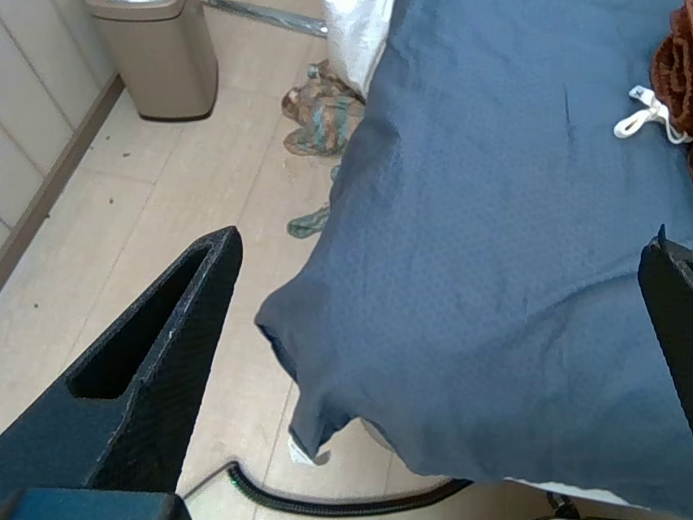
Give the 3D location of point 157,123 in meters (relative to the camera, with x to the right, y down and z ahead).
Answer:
(-0.383, -0.279, 1.120)

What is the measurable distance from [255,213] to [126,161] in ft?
0.86

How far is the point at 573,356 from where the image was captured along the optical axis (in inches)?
15.10

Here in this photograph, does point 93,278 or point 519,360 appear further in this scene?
point 93,278

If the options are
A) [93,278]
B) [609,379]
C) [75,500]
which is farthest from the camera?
[93,278]

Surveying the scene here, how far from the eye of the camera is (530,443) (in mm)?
394

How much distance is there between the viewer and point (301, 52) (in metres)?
1.29

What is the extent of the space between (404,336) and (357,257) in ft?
0.24

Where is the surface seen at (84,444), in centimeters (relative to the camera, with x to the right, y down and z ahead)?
(-3.6, 2.5, 7.5)

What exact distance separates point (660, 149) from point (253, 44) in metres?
1.07

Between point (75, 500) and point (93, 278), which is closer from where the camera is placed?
point (75, 500)

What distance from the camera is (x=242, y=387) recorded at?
3.043ft

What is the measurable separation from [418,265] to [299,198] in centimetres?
72.4

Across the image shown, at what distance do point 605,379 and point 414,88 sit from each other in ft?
0.96

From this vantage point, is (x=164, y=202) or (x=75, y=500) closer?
(x=75, y=500)

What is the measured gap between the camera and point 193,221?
1.04 m

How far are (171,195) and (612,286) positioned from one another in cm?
86.5

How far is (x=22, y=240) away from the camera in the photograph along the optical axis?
910mm

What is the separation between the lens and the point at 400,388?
402 millimetres

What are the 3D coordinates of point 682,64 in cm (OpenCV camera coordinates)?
(31.1, -18.2, 45.8)

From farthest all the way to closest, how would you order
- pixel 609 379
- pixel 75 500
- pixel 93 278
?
pixel 93 278, pixel 609 379, pixel 75 500

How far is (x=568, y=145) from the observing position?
0.44 meters

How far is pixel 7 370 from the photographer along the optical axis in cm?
86.5
